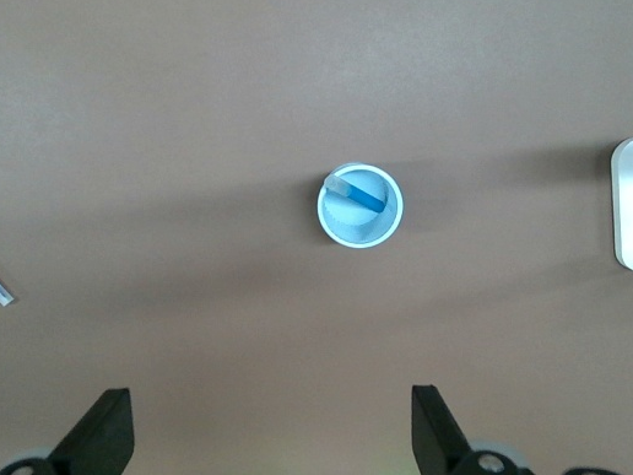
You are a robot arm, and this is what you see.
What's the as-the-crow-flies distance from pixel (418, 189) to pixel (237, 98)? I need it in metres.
0.251 m

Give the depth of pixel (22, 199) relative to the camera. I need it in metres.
0.605 m

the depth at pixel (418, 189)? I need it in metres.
0.598 m

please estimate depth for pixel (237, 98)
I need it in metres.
0.572 m

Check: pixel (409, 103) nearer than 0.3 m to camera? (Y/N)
N

